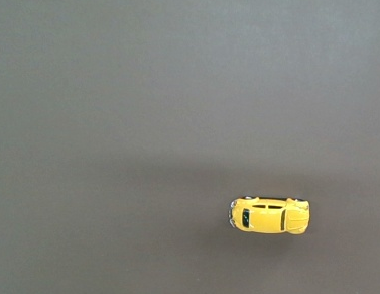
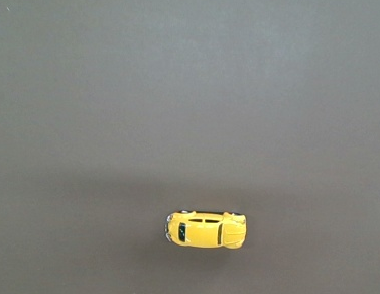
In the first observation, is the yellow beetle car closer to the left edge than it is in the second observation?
no
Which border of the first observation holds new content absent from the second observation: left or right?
left
